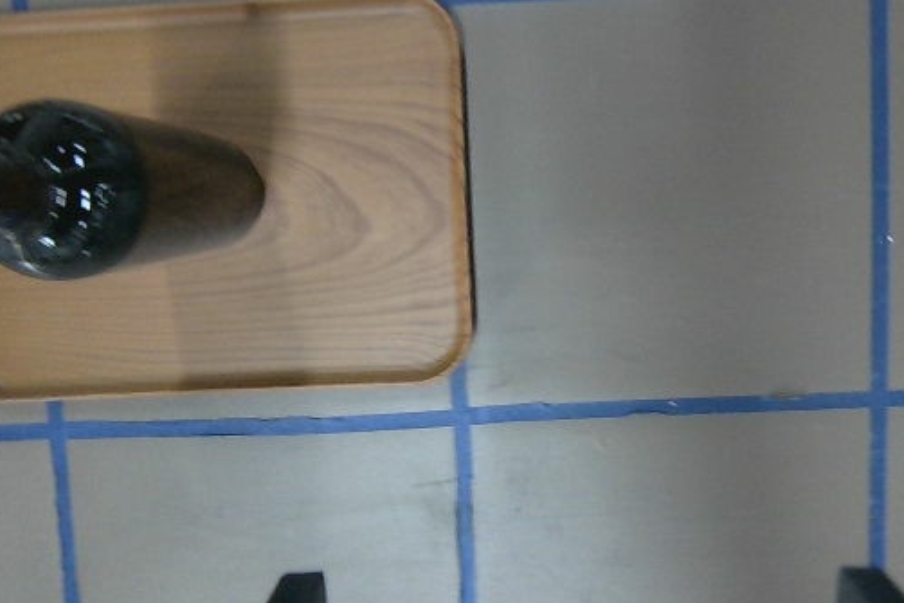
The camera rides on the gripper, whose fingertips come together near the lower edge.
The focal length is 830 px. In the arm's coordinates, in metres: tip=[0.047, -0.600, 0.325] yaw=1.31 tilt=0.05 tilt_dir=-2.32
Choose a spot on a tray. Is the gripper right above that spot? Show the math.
Tray: at (335, 89)
Where the gripper would land: (556, 343)
Gap right in the picture ≈ -0.125 m
Gap up in the picture ≈ 0.146 m
Picture right, in the arm's axes = (cos(yaw), sin(yaw)) = (cos(1.31), sin(1.31)) = (0.258, 0.966)
Picture up, in the arm's axes = (-sin(yaw), cos(yaw)) = (-0.966, 0.258)
Move = gap right · picture right + gap up · picture up = -0.125 · (0.258, 0.966) + 0.146 · (-0.966, 0.258) = (-0.173, -0.083) m
New position = tip + move = (0.047, -0.600) + (-0.173, -0.083) = (-0.126, -0.683) m
Distance to move = √((-0.173)² + (-0.083)²) = 0.192 m
Lined up (within 0.02 m)? 0.192 ≥ 0.02, so no
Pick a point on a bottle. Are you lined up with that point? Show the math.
Bottle: at (71, 189)
Where the gripper would land: (556, 343)
Gap right in the picture ≈ -0.185 m
Gap up in the picture ≈ 0.084 m
Picture right, in the arm's axes = (cos(yaw), sin(yaw)) = (cos(1.31), sin(1.31)) = (0.258, 0.966)
Picture up, in the arm's axes = (-sin(yaw), cos(yaw)) = (-0.966, 0.258)
Move = gap right · picture right + gap up · picture up = -0.185 · (0.258, 0.966) + 0.084 · (-0.966, 0.258) = (-0.129, -0.157) m
New position = tip + move = (0.047, -0.600) + (-0.129, -0.157) = (-0.082, -0.757) m
Distance to move = √((-0.129)² + (-0.157)²) = 0.203 m
Lined up (within 0.02 m)? 0.203 ≥ 0.02, so no
